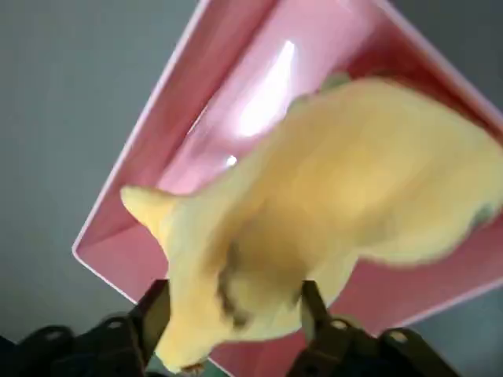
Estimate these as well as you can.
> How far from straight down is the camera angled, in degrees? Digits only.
32
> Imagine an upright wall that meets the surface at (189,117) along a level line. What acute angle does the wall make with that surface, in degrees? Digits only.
5
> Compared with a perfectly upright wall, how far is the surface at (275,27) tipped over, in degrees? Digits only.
90
